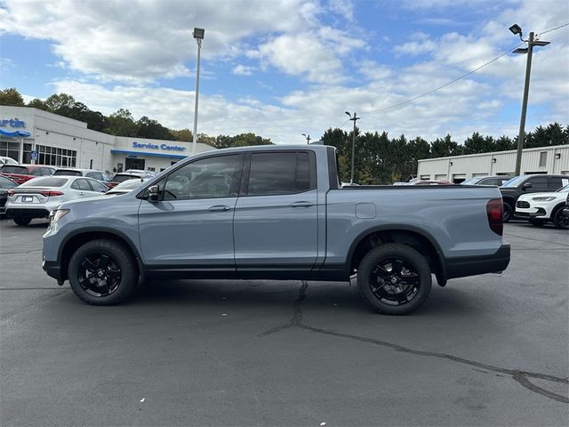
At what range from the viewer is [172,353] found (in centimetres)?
424

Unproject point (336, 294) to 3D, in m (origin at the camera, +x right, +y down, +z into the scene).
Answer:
(0.72, 1.12, 6.51)

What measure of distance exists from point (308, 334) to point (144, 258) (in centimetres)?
217

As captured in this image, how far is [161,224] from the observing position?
5512 mm

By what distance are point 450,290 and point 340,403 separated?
396 cm

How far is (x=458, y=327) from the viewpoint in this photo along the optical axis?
5.09 m

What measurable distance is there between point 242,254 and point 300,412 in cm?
243

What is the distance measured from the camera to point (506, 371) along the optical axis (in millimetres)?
3934

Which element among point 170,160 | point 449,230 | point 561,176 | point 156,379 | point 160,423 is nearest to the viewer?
point 160,423

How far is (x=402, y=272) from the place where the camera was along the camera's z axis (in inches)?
212

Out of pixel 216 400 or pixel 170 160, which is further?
pixel 170 160

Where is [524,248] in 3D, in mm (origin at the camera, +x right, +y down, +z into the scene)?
(5628, 822, 10930)

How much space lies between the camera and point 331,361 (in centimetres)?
408

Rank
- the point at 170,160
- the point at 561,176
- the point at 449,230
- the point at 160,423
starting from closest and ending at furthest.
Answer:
1. the point at 160,423
2. the point at 449,230
3. the point at 561,176
4. the point at 170,160

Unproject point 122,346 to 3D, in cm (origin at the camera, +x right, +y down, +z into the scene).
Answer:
(-153, 125, 440)

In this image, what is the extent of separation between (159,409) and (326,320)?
7.97 feet

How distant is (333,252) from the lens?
17.5ft

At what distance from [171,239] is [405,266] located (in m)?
2.75

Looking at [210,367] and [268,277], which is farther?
[268,277]

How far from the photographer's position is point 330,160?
559 cm

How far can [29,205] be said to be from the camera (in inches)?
518

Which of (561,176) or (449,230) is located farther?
(561,176)

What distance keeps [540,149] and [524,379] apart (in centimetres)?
3539
